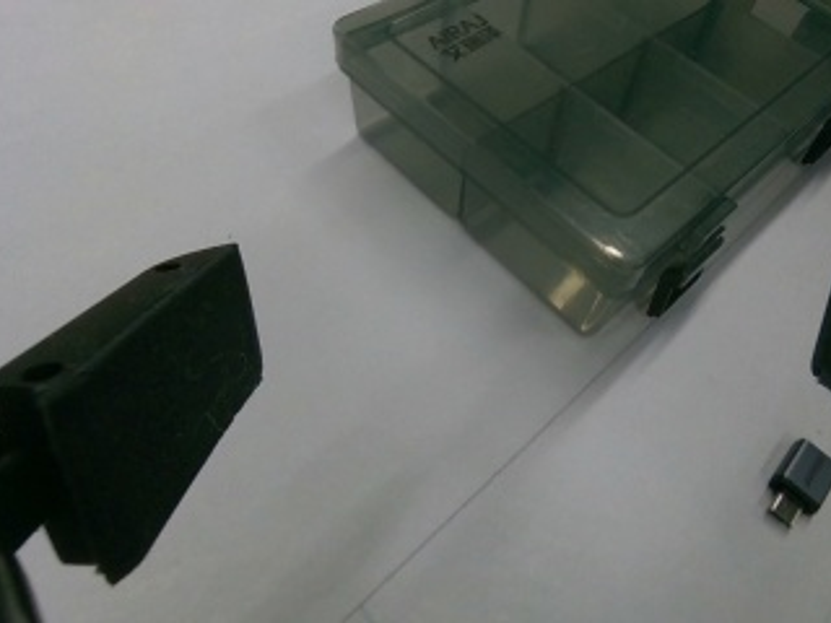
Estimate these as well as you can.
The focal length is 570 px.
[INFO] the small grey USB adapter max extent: 24 millimetres
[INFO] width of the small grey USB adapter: 15 millimetres
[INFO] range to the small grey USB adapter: 169 millimetres
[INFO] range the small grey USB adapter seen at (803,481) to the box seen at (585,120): 131 millimetres
